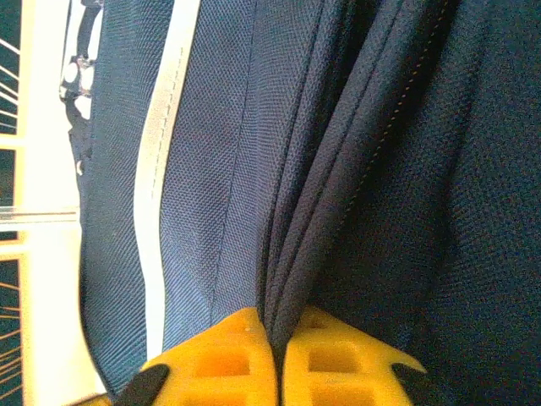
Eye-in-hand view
Does the camera see the spot at pixel <13, 139> from a shorter distance than the spot at pixel <417, 297>?
no
I'm checking: the spot at pixel <478, 73> further than 10 cm from the camera?
no
How far back from the lens is the spot at pixel <472, 75>? (in cm) Just the number.
6.3
How far would I have to move to get from the spot at pixel <297, 13> to the spot at pixel <472, 75> in a straight line? (in cm) Just the number.
4.0
How far are the spot at pixel <319, 61> and the spot at pixel <478, 73> from each other? (in cm) Just the number.
3.1
Quick one: depth of the spot at pixel <297, 13>? (in cm) Just the number.
7.6
Guess how far the spot at pixel <319, 61> is from the lens. (in cm) Just the number.
7.2
Depth reading at the spot at pixel <16, 354>? (in cm) Just the number.
63.5
